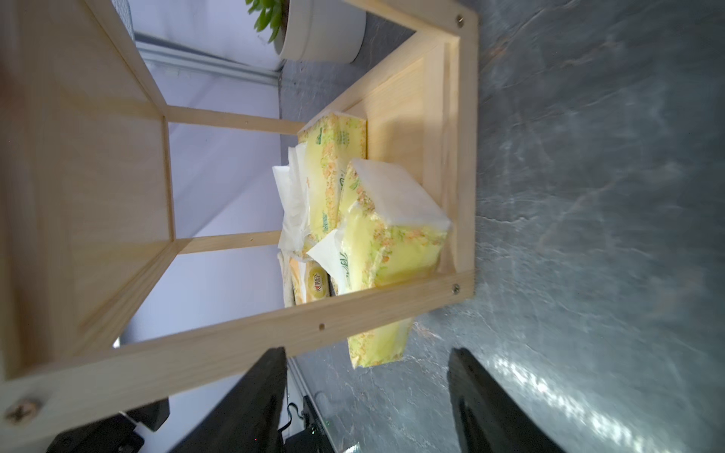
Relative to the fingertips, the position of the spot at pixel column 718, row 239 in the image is higher.
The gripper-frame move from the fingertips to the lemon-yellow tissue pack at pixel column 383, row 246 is 0.4 inches right, 0.5 inches up and 2.3 inches forward.
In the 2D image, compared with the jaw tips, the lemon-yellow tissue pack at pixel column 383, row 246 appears higher.
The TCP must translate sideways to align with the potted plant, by 1.8 inches left.
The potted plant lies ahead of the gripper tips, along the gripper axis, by 9.2 inches.
